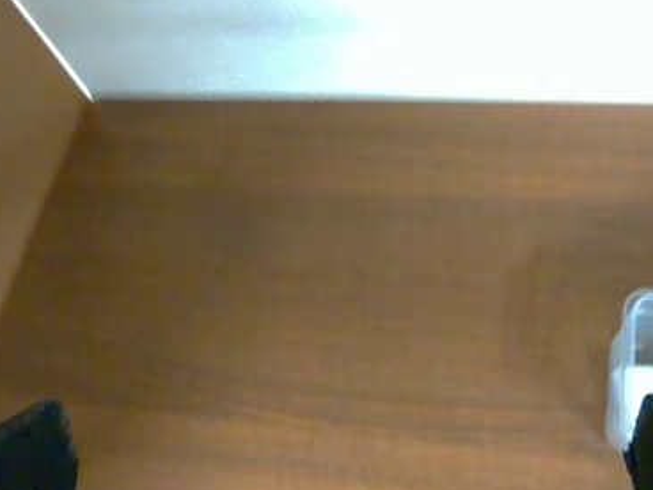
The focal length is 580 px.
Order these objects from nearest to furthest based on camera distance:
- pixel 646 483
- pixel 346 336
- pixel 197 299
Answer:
pixel 646 483 < pixel 346 336 < pixel 197 299

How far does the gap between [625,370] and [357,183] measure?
36.5 centimetres

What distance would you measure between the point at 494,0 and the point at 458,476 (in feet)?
1.60

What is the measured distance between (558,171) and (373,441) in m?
0.37

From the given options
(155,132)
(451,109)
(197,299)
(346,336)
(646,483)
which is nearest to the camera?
(646,483)

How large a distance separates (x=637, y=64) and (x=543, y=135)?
0.13m

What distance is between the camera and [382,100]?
76.0 centimetres

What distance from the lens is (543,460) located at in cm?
53.2

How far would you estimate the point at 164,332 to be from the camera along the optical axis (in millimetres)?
660

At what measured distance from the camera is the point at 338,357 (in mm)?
611

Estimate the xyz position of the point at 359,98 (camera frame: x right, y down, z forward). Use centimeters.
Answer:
(4.5, -19.7, 76.9)

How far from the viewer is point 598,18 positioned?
23.57 inches

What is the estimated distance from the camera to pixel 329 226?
2.251ft

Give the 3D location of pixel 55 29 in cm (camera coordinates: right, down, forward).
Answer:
(-34.8, -27.8, 74.9)

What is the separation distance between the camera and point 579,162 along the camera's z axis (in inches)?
26.21

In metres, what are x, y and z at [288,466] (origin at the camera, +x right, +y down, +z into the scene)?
(-0.036, 0.215, 0.571)

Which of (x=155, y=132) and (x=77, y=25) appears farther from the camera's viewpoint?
(x=155, y=132)

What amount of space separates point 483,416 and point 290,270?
26.2 cm

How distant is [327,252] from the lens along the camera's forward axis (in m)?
0.67

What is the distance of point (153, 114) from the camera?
0.82m

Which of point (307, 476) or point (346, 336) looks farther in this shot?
point (346, 336)

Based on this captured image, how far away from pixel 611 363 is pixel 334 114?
44.7cm

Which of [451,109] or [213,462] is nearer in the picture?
[213,462]
